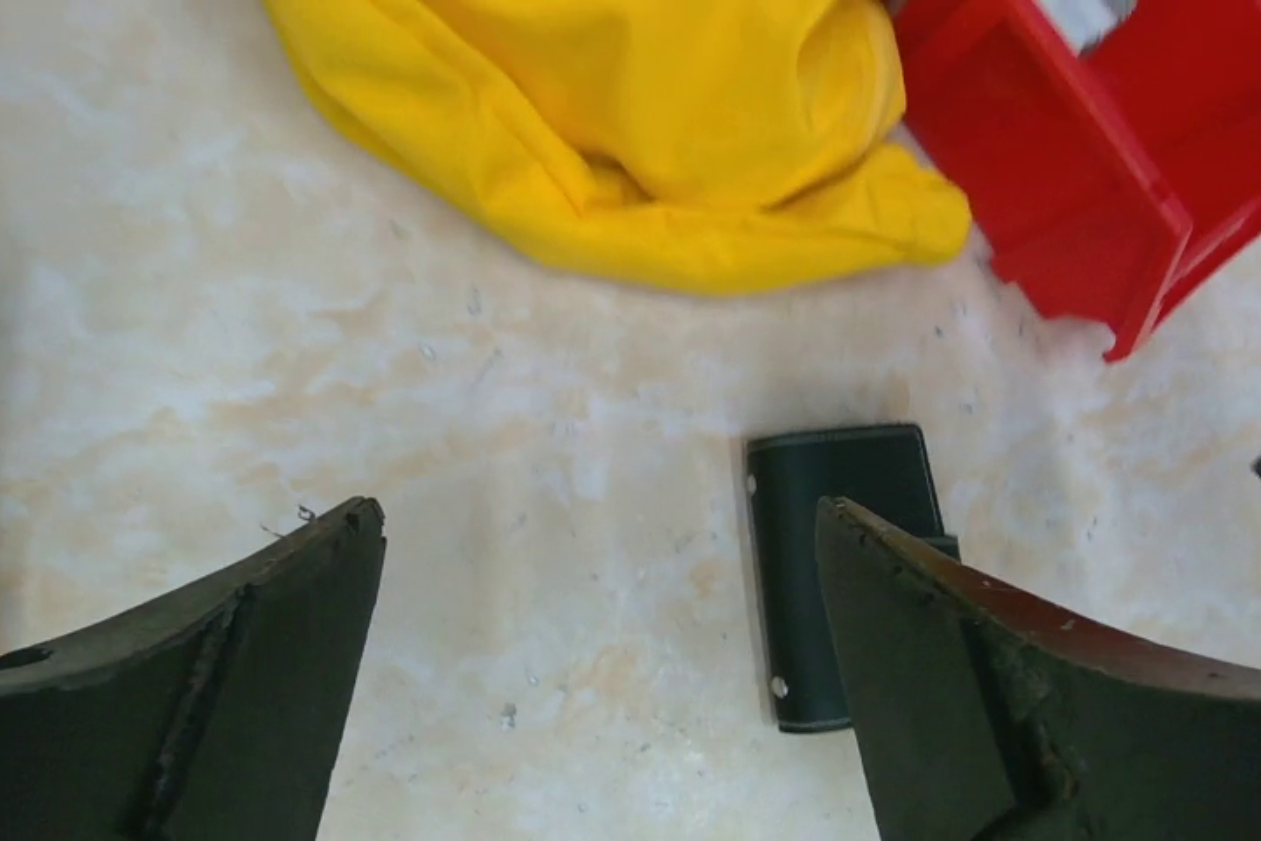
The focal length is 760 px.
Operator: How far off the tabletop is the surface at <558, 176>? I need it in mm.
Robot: It's 33 mm up.
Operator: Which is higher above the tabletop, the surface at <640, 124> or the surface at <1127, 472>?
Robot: The surface at <640, 124> is higher.
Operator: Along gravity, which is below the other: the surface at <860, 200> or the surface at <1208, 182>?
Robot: The surface at <1208, 182> is lower.
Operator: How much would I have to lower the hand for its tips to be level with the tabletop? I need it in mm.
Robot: The drop is 121 mm.
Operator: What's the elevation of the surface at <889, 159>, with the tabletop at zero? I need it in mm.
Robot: It's 48 mm up.
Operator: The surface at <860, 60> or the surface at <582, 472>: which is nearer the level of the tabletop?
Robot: The surface at <582, 472> is lower.
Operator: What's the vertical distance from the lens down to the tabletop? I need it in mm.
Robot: It's 267 mm up.
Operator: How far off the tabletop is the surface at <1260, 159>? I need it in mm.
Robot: Its height is 48 mm.
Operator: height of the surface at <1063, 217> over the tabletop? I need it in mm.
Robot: Its height is 42 mm.
